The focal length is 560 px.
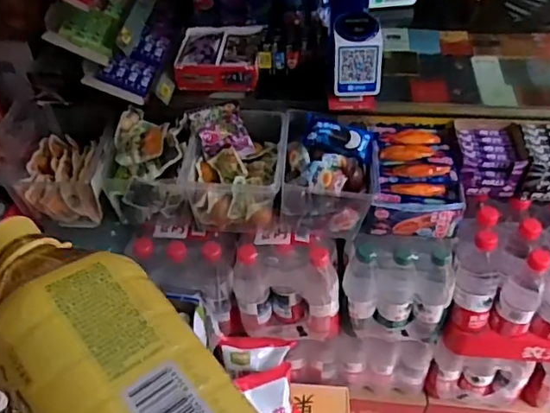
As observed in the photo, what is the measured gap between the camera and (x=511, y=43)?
123.7 cm

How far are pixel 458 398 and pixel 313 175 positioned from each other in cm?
62.1

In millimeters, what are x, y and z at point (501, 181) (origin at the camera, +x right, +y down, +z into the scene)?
(376, -42, 929)

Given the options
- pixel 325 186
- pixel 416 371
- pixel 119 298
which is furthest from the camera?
pixel 416 371

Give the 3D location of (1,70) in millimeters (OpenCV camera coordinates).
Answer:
(-491, -244, 996)

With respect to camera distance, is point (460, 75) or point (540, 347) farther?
point (460, 75)

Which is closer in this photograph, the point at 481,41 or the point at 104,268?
the point at 104,268

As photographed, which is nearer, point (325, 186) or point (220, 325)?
point (325, 186)

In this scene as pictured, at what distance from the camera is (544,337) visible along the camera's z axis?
96.6 centimetres

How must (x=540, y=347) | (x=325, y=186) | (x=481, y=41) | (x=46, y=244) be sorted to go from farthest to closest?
(x=481, y=41) → (x=540, y=347) → (x=325, y=186) → (x=46, y=244)

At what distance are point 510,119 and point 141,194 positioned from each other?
0.676m

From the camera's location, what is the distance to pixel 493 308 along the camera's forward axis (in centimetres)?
95.5

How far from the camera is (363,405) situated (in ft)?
4.094

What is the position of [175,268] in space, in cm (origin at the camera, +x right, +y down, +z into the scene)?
(-17.3, 10.8, 96.9)

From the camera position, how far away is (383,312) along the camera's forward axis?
0.976 m

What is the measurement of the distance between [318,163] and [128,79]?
351 mm

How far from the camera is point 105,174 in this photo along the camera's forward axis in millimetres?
936

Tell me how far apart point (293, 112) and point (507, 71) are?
1.674ft

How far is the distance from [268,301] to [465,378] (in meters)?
0.451

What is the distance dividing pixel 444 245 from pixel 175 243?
0.462m

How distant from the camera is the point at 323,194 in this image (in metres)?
0.890

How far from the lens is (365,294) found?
95.8 cm

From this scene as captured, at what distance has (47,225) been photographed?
3.233ft
